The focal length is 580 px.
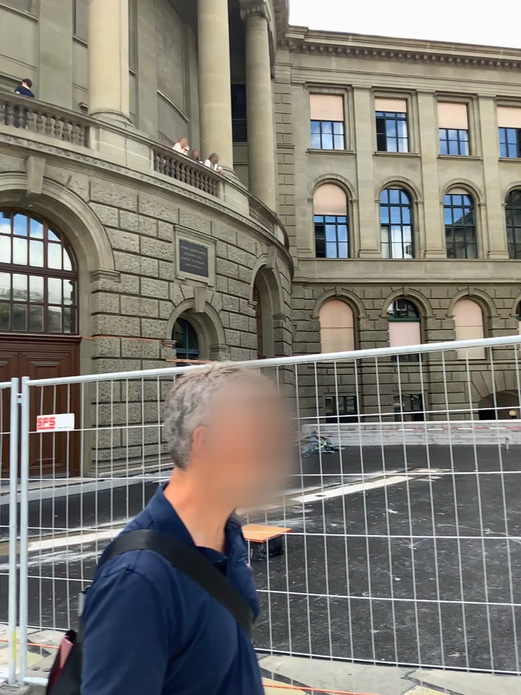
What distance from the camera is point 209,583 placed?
111cm

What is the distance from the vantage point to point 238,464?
1.09 metres

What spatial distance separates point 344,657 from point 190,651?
126 inches

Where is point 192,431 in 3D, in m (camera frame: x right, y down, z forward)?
(-0.13, 0.16, 1.08)

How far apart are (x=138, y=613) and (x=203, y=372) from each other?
43cm

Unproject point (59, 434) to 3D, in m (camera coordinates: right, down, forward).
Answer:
(-1.23, 0.54, 3.53)

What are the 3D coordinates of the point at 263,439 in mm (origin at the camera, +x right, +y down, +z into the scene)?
(3, 184, 1127)

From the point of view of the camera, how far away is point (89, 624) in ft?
2.98

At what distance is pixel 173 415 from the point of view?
1094 millimetres

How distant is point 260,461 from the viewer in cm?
111

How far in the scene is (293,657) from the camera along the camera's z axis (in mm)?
3859

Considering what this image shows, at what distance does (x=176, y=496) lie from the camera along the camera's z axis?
1.09 m

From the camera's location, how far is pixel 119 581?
0.92 meters

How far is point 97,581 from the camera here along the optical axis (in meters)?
0.94
